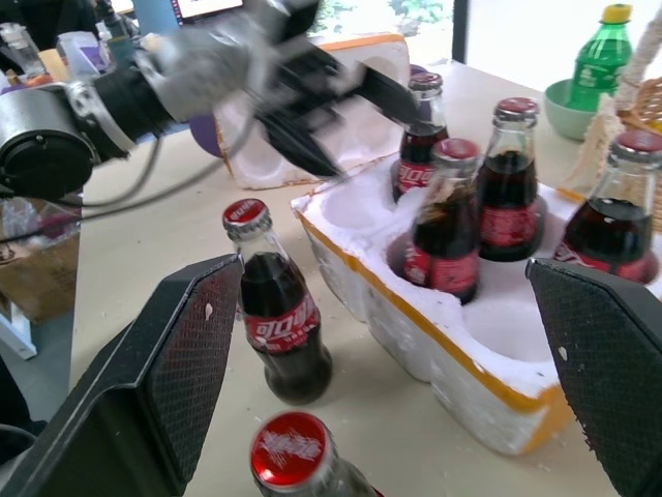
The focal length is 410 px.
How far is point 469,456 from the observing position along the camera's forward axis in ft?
0.910

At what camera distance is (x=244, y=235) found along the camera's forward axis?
0.794 feet

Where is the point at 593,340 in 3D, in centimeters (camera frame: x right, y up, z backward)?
(5.0, -1.7, -7.5)

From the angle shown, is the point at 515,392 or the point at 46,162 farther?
the point at 46,162

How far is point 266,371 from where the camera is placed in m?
0.333

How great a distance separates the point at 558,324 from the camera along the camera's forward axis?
88 mm

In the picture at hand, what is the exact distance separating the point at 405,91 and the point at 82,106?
0.798ft

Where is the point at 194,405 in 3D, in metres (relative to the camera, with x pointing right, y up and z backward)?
(-0.023, -0.028, -0.071)

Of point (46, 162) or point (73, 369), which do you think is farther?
point (73, 369)

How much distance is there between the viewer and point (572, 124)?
561mm

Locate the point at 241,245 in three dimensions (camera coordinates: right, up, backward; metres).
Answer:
(-0.052, 0.001, -0.248)

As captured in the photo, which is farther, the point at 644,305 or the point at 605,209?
the point at 605,209

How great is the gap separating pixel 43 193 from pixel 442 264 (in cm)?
29.0

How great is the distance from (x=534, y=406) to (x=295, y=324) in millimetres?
148

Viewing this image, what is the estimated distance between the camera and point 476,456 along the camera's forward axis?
0.277 meters

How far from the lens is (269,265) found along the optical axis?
0.259 meters

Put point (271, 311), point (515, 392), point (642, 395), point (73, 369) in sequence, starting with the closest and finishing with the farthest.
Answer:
point (642, 395)
point (515, 392)
point (271, 311)
point (73, 369)

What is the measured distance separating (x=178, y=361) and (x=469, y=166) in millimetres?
229

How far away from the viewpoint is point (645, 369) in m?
0.062

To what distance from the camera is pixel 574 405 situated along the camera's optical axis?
8.2 centimetres

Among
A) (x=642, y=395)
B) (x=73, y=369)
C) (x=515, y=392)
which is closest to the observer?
(x=642, y=395)

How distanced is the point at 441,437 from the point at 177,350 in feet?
0.911
